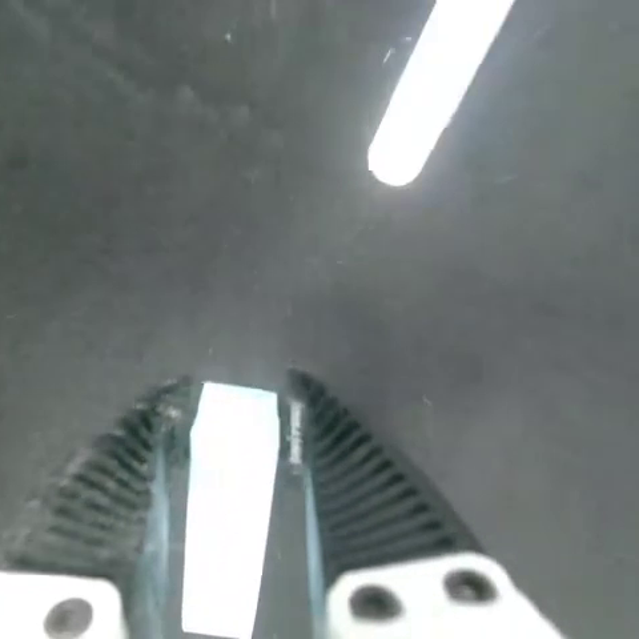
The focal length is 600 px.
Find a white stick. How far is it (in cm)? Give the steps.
Location: (435, 87)
Endpoints: (404, 68), (462, 98)
Apparent size = sqrt((462 - 404)**2 + (98 - 68)**2) = 65 px
Actual size ~ 1.5 cm
Distance from the camera = focal length * actual size / apparent size = 600 * 1.5 / 65 = 13.8 cm
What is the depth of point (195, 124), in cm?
14.0
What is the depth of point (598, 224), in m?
0.152
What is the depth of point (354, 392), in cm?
17.0
